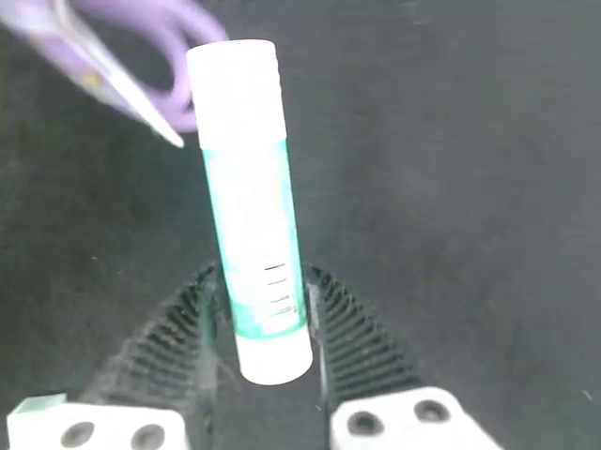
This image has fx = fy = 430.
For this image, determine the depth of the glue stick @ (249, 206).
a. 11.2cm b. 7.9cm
a
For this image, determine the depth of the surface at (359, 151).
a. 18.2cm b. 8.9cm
a
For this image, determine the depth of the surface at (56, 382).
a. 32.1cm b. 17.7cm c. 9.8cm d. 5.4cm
b
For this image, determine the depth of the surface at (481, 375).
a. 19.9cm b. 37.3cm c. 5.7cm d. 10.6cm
a
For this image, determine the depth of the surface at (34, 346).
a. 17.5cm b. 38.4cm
a
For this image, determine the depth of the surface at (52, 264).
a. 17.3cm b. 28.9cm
a
